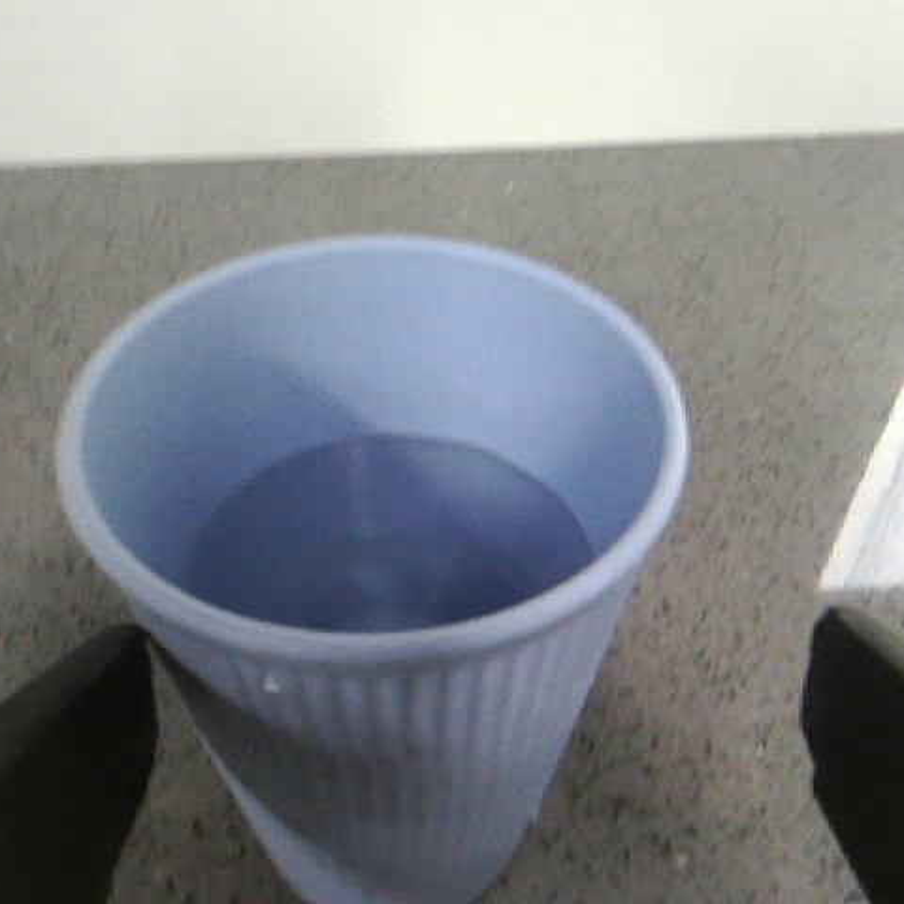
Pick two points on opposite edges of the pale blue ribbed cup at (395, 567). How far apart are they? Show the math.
Physical size ~ 7.8 cm
Edge pixels: (64, 416), (599, 660)
Size in pixels = sqrt((599 - 64)**2 + (660 - 416)**2) = 588 px
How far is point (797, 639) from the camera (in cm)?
22.9
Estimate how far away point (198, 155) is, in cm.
39.1
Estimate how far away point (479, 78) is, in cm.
38.5
